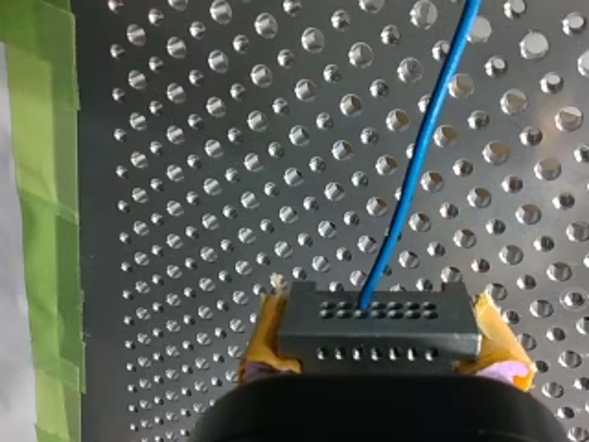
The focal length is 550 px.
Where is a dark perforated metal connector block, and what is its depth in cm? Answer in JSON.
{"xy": [409, 336], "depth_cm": 11.4}
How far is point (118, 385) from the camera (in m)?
0.368
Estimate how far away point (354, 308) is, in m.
0.122
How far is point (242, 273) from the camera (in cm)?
28.5
